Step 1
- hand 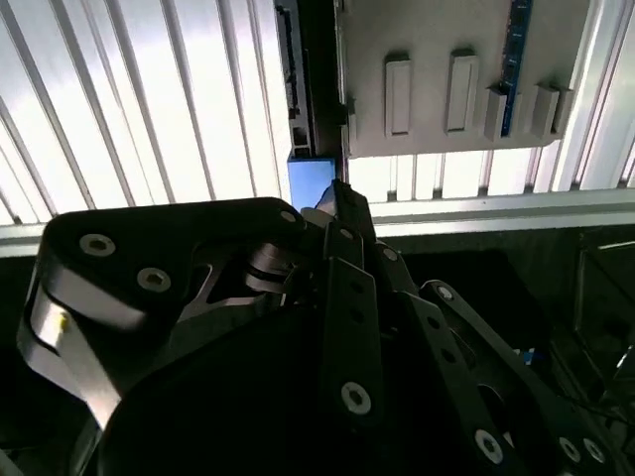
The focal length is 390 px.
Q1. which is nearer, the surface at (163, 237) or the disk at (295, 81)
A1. the surface at (163, 237)

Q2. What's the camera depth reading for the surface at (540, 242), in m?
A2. around 1.288 m

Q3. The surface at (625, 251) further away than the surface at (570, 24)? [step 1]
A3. yes

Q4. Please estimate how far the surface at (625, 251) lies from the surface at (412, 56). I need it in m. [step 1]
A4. around 1.252 m

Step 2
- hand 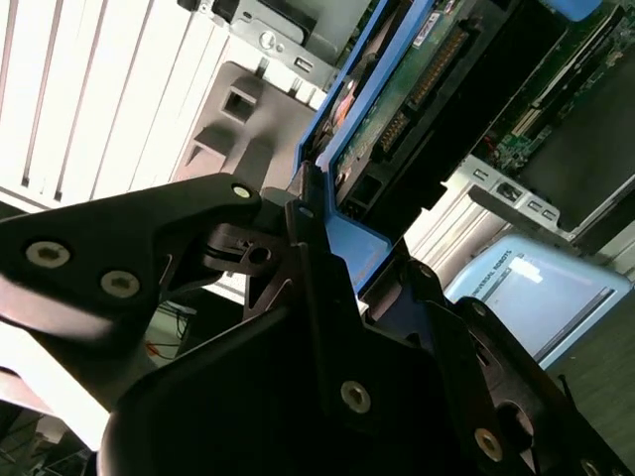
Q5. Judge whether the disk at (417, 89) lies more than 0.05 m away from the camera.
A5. yes

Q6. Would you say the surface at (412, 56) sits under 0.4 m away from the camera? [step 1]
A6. yes

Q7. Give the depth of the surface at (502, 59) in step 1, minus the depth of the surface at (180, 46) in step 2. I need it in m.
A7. -0.121 m

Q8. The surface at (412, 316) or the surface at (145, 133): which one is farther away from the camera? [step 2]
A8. the surface at (145, 133)

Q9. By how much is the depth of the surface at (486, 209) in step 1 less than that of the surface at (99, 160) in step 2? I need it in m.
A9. 0.111 m

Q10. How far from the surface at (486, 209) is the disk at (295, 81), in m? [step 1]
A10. around 0.261 m

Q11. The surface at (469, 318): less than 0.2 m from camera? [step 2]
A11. yes

